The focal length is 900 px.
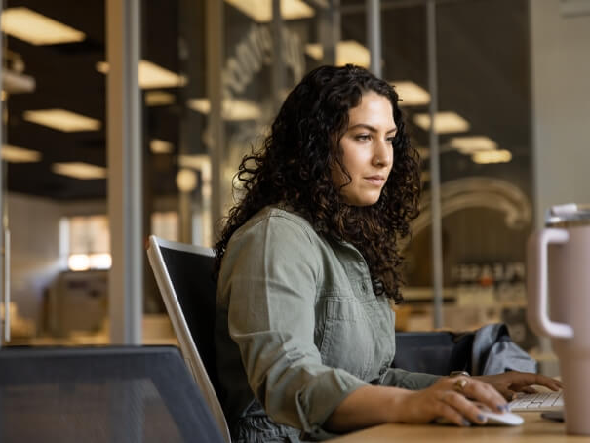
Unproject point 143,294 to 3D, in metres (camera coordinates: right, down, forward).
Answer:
(-0.79, 0.38, 4.70)

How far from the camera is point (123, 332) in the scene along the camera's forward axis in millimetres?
4317

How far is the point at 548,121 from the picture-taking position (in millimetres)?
4734

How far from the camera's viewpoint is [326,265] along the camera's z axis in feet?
4.79

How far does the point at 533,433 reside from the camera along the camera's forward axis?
0.91 m

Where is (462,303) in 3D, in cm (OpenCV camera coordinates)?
(92, 45, 495)

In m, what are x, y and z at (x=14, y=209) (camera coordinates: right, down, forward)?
(-5.73, -0.25, 18.34)

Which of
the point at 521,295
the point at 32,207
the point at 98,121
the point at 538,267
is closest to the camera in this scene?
the point at 538,267

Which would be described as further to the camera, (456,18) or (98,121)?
(98,121)

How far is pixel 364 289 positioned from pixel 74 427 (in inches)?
26.5

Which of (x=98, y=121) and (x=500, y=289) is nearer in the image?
(x=500, y=289)

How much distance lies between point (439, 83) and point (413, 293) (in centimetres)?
119

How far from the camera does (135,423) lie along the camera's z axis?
104cm

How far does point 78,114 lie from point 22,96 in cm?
111

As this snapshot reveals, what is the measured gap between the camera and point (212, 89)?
18.4 ft

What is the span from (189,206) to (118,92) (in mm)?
1582

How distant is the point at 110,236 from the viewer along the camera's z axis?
433cm

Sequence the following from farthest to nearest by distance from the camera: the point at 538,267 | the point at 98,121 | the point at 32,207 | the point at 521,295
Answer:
1. the point at 32,207
2. the point at 98,121
3. the point at 521,295
4. the point at 538,267

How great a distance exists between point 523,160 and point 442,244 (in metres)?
0.63

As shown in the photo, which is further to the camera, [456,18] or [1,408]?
[456,18]

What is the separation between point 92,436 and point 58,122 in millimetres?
12344

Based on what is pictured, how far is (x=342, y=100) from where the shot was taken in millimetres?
1576

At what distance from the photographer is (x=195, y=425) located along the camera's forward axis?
107 centimetres
